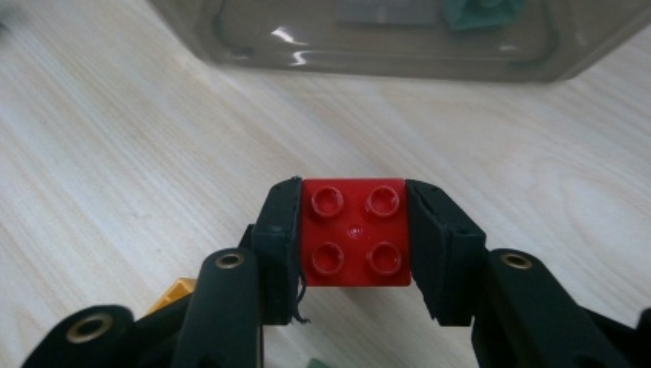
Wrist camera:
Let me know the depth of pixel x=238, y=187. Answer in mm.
148 mm
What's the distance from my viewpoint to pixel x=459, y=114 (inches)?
6.1 in
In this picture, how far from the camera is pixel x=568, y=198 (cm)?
14.0 cm
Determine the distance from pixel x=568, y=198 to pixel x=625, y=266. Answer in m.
0.032 m
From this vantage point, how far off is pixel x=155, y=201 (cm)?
14.8 cm
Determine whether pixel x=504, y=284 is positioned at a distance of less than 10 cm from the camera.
yes
